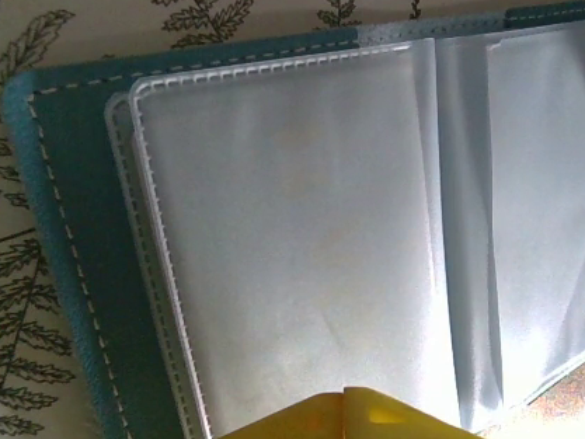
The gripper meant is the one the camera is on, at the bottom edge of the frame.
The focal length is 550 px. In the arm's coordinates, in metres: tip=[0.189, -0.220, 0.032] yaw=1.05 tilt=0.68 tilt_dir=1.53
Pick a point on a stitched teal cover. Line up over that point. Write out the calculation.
Stitched teal cover: at (54, 105)
Going straight down, the gripper lands at: (313, 396)
Offset right in the picture: about -0.038 m
Offset up in the picture: about 0.053 m
Picture right, in the arm's axes = (cos(yaw), sin(yaw)) = (cos(1.05), sin(1.05)) = (0.498, 0.867)
Picture up, in the arm's axes = (-sin(yaw), cos(yaw)) = (-0.867, 0.498)
Move = offset right * picture right + offset up * picture up = -0.038 * (0.498, 0.867) + 0.053 * (-0.867, 0.498) = (-0.065, -0.007) m
Target = tip + move = (0.189, -0.220) + (-0.065, -0.007) = (0.124, -0.227) m
Distance to move = sqrt((-0.065)^2 + (-0.007)^2) = 0.065 m
Lined up before moving (within 0.02 m)? 0.065 >= 0.02, so no
